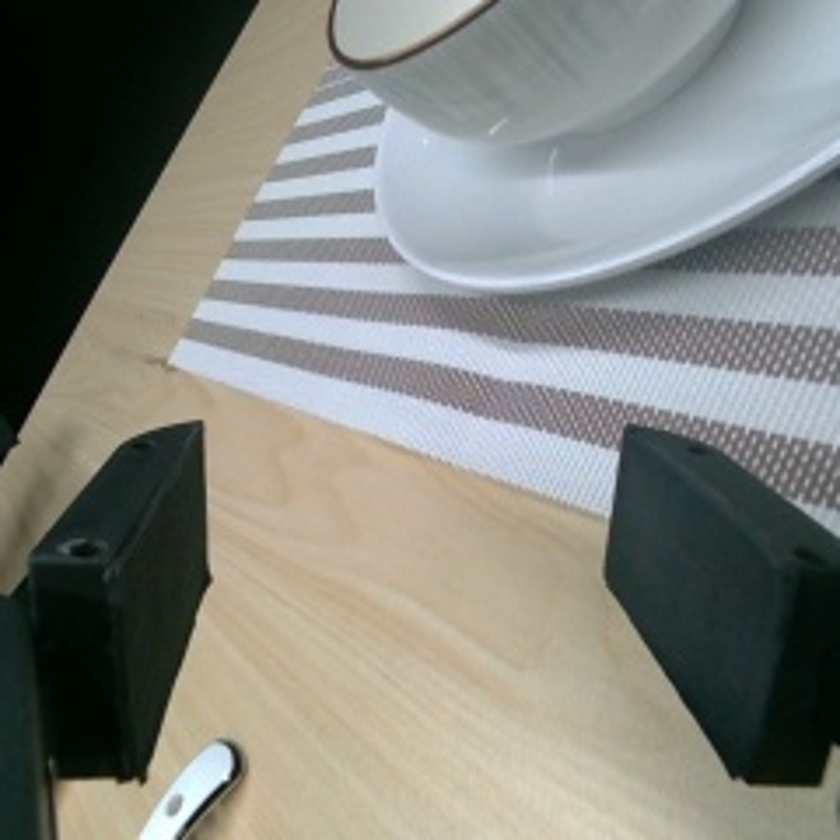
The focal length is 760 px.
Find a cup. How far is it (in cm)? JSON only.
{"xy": [502, 71], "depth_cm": 15.7}
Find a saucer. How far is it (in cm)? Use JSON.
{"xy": [540, 218], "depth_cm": 20.4}
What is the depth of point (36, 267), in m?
1.063
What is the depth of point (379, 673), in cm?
18.9
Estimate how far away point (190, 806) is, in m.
0.206
